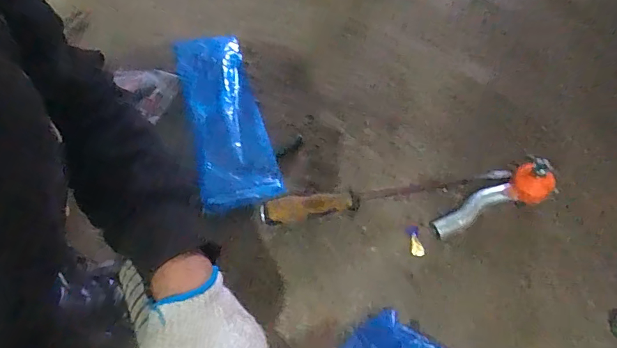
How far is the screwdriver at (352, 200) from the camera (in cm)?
50.9
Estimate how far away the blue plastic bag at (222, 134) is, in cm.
61.2
